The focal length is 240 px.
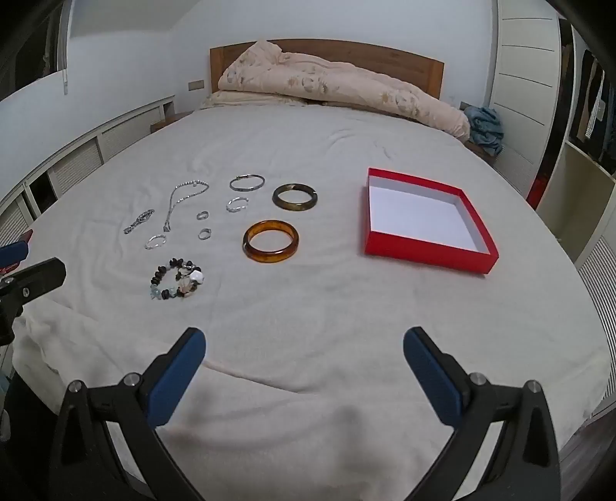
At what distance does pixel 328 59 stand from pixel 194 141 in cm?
131.9

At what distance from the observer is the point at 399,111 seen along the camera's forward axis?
3.626 feet

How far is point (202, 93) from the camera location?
5.163 ft

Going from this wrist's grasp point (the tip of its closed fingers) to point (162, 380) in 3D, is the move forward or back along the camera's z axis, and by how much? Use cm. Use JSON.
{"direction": "back", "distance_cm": 6.9}

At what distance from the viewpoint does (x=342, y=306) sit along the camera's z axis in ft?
0.803

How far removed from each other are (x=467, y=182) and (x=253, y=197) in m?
0.597

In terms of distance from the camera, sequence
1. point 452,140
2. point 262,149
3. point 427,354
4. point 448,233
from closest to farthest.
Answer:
point 427,354
point 448,233
point 262,149
point 452,140

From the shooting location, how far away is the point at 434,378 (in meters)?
0.071

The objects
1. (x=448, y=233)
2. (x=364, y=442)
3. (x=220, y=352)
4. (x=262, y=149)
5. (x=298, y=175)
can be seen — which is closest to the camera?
(x=364, y=442)

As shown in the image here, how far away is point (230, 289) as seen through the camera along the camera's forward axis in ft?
0.842

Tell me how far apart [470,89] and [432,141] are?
4.020ft

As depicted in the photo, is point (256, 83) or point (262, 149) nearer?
point (262, 149)

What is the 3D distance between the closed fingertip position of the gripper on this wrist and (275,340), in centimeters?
9.9

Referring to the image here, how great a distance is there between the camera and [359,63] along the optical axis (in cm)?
125.6

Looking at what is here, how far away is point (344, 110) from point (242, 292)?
1.301 m

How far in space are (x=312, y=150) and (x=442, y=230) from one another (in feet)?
1.314

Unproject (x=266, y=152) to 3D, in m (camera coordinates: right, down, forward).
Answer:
(-0.100, -0.281, 0.569)

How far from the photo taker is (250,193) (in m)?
0.409

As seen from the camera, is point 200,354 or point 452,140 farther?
point 452,140

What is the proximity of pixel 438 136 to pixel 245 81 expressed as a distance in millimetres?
1210

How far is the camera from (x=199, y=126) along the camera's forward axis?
0.875 meters

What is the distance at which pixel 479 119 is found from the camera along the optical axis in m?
1.145

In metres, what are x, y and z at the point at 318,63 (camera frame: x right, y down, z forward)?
(0.094, -1.339, 1.203)

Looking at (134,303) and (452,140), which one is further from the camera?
(452,140)

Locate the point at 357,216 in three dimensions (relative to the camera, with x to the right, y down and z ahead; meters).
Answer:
(0.083, -0.067, 0.365)

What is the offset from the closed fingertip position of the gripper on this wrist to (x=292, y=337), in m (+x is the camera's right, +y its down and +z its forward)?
(-0.013, 0.038, 0.089)

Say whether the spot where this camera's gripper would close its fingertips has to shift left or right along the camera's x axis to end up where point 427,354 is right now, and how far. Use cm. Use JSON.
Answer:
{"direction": "right", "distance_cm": 4.7}
